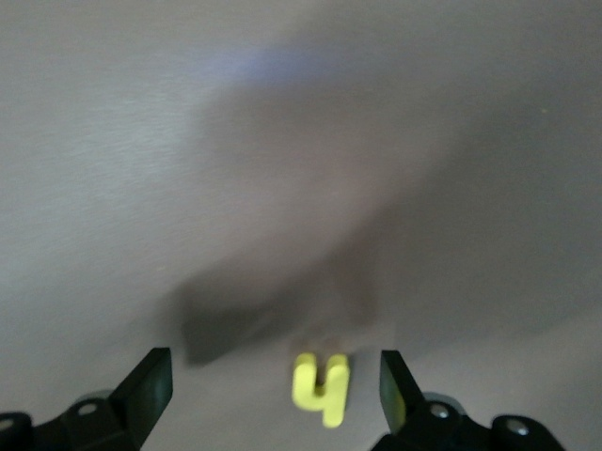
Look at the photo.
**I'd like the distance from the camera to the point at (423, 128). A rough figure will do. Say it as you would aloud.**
five inches

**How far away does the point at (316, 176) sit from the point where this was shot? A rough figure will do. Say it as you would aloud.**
five inches

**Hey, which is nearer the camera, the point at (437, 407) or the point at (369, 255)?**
the point at (437, 407)

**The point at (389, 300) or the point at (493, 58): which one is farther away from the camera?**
the point at (389, 300)

